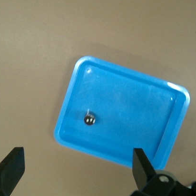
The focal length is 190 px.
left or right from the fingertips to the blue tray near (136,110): right
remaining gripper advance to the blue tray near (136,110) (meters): 0.374
